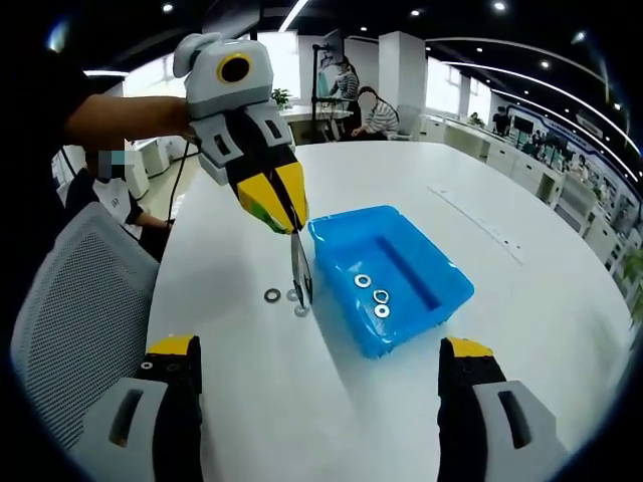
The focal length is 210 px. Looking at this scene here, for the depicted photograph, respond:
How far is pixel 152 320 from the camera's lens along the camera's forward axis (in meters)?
0.189

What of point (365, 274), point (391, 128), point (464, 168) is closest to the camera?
point (365, 274)

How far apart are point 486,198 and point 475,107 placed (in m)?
5.986

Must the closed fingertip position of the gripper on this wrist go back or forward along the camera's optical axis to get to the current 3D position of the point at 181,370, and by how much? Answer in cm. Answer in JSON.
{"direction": "back", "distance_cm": 6.2}

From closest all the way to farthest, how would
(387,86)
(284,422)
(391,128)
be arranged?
1. (284,422)
2. (391,128)
3. (387,86)

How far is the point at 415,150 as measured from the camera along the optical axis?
0.745 meters

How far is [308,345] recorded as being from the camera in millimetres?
186

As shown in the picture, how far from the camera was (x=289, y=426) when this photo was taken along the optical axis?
12.5cm

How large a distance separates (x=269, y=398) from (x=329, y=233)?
199 millimetres

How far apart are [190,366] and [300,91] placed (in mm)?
4448

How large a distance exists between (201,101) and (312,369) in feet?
0.806

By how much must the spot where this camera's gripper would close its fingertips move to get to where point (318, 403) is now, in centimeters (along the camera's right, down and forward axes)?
(-0.7, 7.1, 1.7)

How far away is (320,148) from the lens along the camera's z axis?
2.314 feet

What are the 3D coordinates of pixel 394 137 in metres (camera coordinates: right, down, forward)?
(0.724, -1.096, 1.863)

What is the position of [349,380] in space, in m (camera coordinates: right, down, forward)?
(0.023, 0.119, 0.159)

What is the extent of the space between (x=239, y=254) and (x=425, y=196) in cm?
39.2

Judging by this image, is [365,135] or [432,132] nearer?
[365,135]

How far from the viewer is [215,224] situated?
0.344 meters

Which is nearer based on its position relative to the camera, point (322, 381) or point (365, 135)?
point (322, 381)

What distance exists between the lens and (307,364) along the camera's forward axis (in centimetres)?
17.2

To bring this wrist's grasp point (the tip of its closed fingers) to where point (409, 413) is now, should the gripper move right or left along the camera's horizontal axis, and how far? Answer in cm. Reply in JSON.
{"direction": "right", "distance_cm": 7.0}

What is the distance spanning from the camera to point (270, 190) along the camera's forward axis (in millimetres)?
138

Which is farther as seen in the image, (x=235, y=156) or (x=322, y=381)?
(x=322, y=381)

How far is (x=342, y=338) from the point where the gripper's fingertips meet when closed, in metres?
0.074

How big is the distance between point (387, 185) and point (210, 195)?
16.15 inches

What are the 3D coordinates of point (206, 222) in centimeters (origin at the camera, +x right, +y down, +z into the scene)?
(-21.5, -4.2, 35.0)

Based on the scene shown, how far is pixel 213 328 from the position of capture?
0.194m
